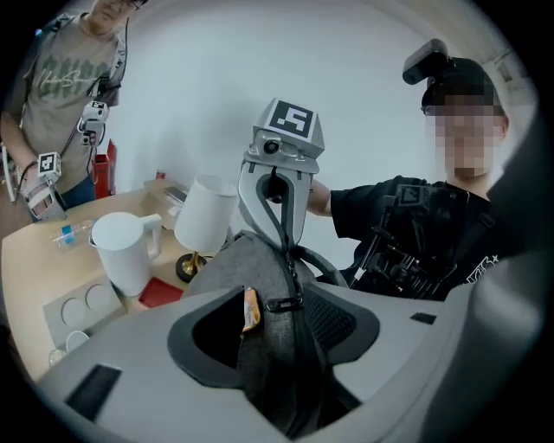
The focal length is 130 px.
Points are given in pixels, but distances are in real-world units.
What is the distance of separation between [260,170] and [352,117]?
2.347ft

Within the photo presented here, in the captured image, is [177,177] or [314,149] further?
[177,177]

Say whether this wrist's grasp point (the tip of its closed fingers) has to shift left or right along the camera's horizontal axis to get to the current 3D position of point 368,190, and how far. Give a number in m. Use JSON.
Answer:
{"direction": "right", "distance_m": 0.250}

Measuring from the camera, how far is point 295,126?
5.73 inches

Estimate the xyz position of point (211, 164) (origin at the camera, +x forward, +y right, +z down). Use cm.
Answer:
(69.1, -36.3, -31.2)

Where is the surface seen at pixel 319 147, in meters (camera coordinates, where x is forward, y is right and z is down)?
(0.152, 0.059, -0.092)

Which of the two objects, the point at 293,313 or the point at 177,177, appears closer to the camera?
the point at 293,313

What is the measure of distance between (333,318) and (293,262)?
70 millimetres

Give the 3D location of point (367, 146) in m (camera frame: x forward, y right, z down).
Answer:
(0.547, 0.489, -0.375)

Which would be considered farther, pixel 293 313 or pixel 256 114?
pixel 256 114

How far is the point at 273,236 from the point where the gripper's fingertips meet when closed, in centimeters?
4.3

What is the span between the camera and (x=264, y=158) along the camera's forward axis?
0.157 m

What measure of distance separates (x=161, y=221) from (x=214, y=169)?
47.1 centimetres

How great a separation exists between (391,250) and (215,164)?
0.828 meters

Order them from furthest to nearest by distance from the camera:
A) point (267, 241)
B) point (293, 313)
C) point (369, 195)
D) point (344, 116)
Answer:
point (344, 116) → point (369, 195) → point (267, 241) → point (293, 313)

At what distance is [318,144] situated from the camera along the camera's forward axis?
15.0 centimetres

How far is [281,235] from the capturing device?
0.445ft

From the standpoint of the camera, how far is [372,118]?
49.0cm

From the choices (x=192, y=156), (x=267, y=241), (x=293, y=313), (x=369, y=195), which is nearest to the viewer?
(x=293, y=313)

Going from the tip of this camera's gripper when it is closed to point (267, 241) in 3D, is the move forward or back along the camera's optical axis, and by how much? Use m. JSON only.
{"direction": "forward", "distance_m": 0.029}

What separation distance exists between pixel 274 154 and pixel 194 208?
0.245m

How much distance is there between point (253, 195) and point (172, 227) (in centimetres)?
53.3

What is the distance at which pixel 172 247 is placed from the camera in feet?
1.581

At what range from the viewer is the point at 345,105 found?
0.495 meters

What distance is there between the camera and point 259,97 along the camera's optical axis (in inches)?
21.56

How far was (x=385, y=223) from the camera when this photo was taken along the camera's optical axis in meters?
0.191

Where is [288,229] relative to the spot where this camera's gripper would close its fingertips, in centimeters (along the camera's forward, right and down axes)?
(3.0, 0.8, -4.1)
